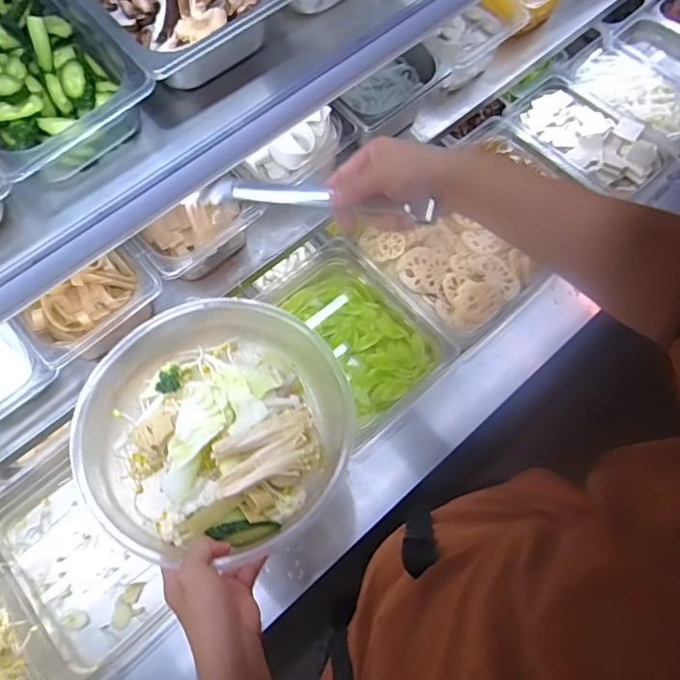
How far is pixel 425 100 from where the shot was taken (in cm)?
92.6

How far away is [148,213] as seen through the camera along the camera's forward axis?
59.7cm

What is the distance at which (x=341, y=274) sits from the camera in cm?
104.2

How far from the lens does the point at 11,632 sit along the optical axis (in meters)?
0.777

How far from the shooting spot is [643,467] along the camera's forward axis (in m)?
0.347

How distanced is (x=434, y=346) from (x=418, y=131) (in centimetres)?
38.2

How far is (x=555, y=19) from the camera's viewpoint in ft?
3.355

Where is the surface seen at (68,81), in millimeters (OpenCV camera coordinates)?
(-275, -261, 548)

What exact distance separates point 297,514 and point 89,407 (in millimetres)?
257

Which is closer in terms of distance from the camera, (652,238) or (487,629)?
(487,629)

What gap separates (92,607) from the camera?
867 millimetres

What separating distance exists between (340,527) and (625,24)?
1386mm

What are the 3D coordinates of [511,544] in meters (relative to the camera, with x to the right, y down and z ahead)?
(0.136, 0.162, 0.431)

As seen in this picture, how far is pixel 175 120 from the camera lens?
2.013 ft

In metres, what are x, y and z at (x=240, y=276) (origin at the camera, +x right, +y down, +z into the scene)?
(-0.147, -0.094, 0.805)

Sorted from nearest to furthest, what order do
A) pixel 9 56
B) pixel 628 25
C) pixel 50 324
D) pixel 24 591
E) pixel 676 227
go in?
pixel 676 227 → pixel 9 56 → pixel 50 324 → pixel 24 591 → pixel 628 25

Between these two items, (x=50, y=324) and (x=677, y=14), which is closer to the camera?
(x=50, y=324)

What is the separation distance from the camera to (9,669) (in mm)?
754

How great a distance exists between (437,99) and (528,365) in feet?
1.580

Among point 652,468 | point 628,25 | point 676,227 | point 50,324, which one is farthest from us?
point 628,25

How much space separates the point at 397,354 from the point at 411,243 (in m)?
0.206

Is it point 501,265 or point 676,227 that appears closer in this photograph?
point 676,227

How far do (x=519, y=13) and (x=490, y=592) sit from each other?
2.918 feet
